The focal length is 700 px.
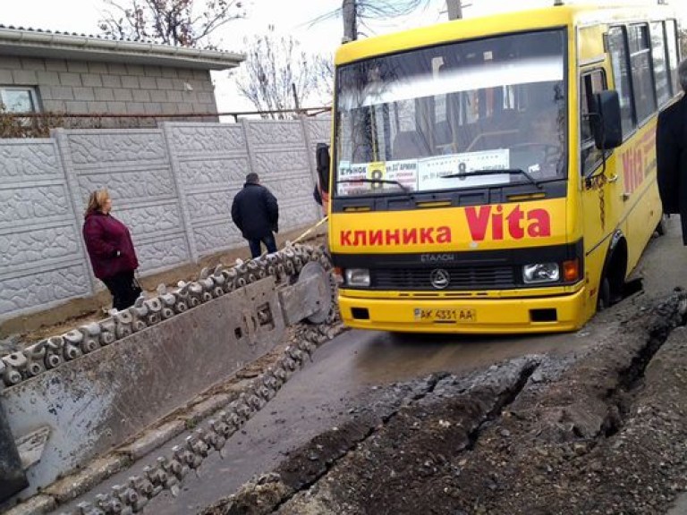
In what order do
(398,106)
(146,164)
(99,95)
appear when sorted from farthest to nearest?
(99,95)
(146,164)
(398,106)

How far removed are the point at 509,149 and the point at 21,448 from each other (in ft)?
14.1

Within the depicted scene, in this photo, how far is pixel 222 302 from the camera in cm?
411

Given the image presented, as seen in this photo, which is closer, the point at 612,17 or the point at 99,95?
the point at 612,17

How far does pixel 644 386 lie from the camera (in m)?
4.66

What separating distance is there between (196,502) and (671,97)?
883 cm

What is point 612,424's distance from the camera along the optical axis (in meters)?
4.20

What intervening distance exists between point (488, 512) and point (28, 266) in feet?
24.8

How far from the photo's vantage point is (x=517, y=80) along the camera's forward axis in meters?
5.80

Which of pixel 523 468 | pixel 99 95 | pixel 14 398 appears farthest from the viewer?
pixel 99 95

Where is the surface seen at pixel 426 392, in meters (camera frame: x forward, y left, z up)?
(5.22, -0.61, -1.01)

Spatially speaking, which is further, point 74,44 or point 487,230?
point 74,44

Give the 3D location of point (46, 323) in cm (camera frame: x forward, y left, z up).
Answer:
(925, 392, -87)

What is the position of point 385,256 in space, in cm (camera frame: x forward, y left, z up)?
(606, -36, 1)

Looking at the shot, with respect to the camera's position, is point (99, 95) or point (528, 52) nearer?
point (528, 52)

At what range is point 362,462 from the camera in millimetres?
4012

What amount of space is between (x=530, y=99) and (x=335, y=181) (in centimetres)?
184

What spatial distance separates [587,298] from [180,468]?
3.62 m

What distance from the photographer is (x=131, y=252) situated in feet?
25.7

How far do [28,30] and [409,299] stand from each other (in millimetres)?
8984

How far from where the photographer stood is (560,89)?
572 centimetres

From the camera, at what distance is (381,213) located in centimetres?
608

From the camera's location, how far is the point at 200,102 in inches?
643
